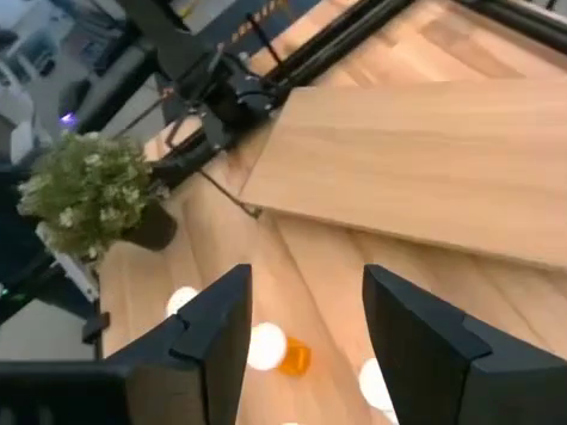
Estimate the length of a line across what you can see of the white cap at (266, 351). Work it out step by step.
Real span ≈ 4.4 cm
Edge pixels: (264, 371), (271, 324)
Span in pixels = sqrt((271 - 264)^2 + (371 - 324)^2) = 48 px
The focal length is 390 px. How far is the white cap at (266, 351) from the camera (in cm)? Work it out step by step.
Distance from the camera = focal length * real span / span in pixels = 390 * 4.4 / 48 = 35.8 cm
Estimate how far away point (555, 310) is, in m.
0.326
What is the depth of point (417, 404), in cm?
7.6
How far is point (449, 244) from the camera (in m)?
0.356
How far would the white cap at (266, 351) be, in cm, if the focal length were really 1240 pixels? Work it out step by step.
Distance from the camera = focal length * real span / span in pixels = 1240 * 4.4 / 48 = 113.7 cm
